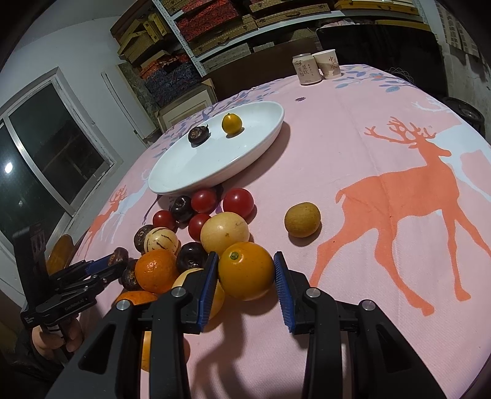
- Estimate the brownish-yellow fruit's real width, not how big it looks in the image. Use centimetres. Tell me briefly.
- 2.8 centimeters or so.
- Can you see whether the smooth orange or the paper cup is farther from the camera? Answer in a sentence.
- The paper cup, it's more distant.
- Say the depth of the brownish-yellow fruit. Use centimetres. Tell me briefly.
- Depth: 13.2 centimeters.
- So how far is the smooth orange at [246, 271] from the paper cup at [329, 63], in centimetres? Tell me briefly.
- Estimated: 54.8 centimeters.
